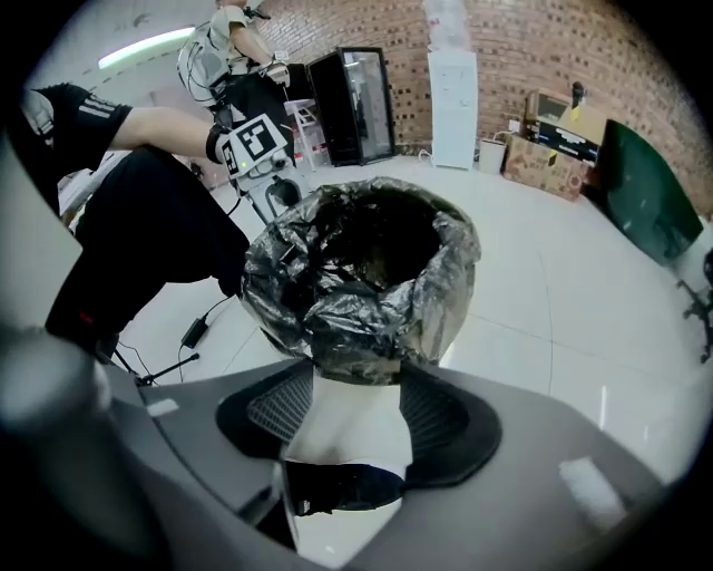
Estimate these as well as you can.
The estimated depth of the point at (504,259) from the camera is 479 millimeters.
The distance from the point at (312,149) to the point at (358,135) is 659 millimeters.
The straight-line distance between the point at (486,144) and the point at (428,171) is 493 millimeters.
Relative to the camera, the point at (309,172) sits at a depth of 1652 millimeters.
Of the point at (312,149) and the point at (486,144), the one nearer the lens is the point at (486,144).
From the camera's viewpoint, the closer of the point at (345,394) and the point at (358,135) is the point at (345,394).
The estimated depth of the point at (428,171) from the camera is 1084 millimeters.
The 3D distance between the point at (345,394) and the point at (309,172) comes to 2019 millimeters.
